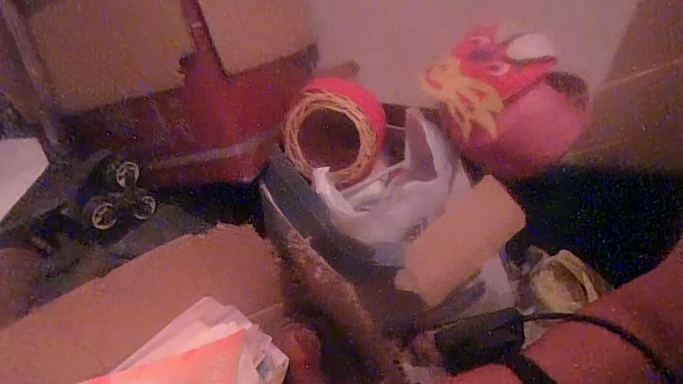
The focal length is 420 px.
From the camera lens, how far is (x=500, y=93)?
48.1 centimetres

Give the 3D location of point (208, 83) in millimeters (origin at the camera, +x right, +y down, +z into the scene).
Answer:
(-171, -139, 541)

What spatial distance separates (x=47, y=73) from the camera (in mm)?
592

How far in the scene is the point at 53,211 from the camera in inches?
23.26

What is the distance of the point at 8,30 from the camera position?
563 mm

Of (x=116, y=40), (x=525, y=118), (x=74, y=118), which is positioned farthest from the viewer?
(x=74, y=118)

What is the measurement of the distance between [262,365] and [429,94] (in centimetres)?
38.0

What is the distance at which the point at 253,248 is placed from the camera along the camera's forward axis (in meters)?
0.573

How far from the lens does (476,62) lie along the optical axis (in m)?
0.492

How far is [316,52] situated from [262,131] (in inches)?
6.96

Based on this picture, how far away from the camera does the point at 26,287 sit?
0.567 meters

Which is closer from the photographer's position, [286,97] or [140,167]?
[286,97]

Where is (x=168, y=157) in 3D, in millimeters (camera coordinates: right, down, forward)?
(-250, -50, 612)

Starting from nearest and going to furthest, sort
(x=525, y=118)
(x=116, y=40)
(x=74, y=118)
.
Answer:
(x=525, y=118), (x=116, y=40), (x=74, y=118)

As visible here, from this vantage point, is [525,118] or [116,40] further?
[116,40]

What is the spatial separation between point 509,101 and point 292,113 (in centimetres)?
26.4

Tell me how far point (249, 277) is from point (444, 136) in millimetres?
327

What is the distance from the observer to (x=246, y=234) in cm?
56.4

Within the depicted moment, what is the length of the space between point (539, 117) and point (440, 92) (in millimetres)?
120

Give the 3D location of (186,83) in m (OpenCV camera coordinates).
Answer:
(-0.197, -0.138, 0.538)

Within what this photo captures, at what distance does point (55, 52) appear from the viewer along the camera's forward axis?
575 mm

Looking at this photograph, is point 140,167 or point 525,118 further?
point 140,167

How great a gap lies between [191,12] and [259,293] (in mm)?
379
